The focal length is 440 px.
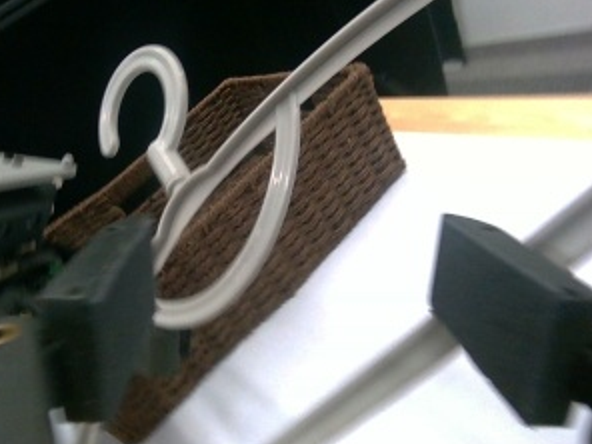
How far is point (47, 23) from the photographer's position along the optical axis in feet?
3.090

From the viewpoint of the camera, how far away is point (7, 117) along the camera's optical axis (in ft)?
3.091

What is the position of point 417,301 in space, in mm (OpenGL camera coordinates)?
(92, -61, -346)

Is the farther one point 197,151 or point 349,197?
point 197,151

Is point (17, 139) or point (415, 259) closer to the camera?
point (415, 259)

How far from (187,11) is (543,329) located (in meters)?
1.246

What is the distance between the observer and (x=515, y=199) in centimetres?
38.1

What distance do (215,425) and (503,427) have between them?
20.3cm

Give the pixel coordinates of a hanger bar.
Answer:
[371,375]

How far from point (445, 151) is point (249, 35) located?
96.0cm

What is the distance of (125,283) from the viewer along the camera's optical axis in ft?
0.252

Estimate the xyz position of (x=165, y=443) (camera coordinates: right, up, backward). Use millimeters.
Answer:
(-107, -181, -345)

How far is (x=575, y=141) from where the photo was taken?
0.424 meters

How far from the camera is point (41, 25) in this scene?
936 millimetres

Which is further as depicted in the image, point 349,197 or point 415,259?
point 349,197

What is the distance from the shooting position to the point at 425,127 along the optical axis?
55.0 centimetres

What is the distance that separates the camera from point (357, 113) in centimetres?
41.3
